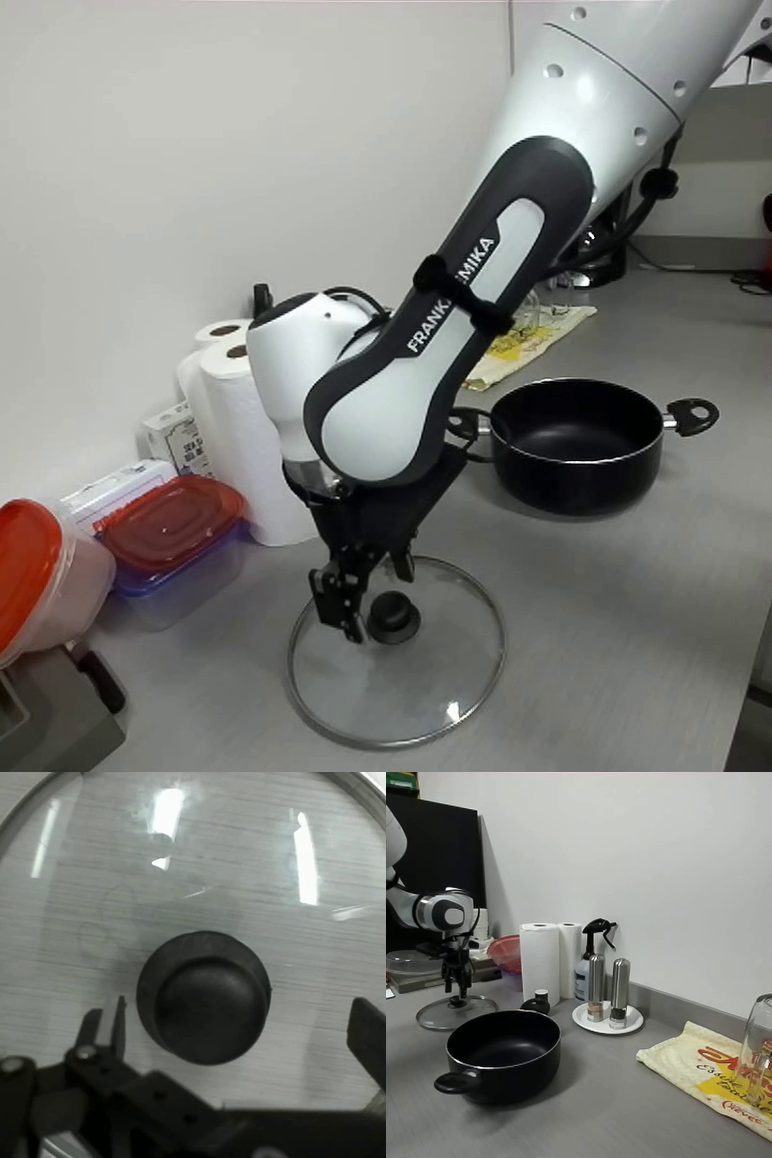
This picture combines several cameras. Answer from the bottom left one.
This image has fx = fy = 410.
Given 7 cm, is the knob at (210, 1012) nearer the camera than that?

Nope

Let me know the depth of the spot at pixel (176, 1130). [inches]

3.2 in

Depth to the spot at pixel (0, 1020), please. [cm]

21.7 cm

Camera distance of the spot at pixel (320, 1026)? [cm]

23.1 cm

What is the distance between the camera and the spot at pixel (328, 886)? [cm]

21.6 cm

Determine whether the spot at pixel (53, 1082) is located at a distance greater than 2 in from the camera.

Yep

